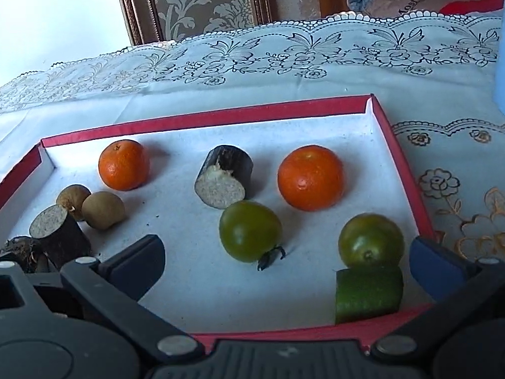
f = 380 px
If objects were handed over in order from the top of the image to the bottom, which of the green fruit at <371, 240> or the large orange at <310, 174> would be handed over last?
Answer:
the green fruit
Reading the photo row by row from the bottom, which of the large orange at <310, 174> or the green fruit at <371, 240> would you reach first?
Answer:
the green fruit
